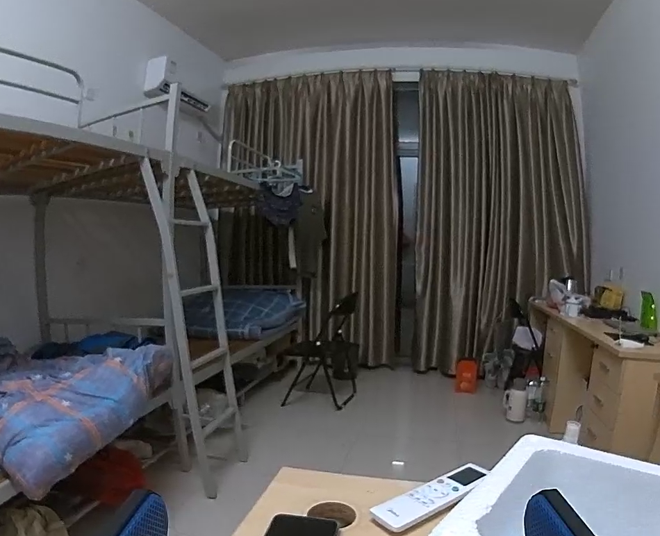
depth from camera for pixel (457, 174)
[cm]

roughly 344.6 cm

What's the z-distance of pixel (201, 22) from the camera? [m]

roughly 3.218 m

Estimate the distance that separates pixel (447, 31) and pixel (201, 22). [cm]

roughly 211.7 cm

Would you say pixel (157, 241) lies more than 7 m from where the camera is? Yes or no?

no

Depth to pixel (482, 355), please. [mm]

roughly 3339 mm

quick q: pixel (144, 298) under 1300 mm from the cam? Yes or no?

no

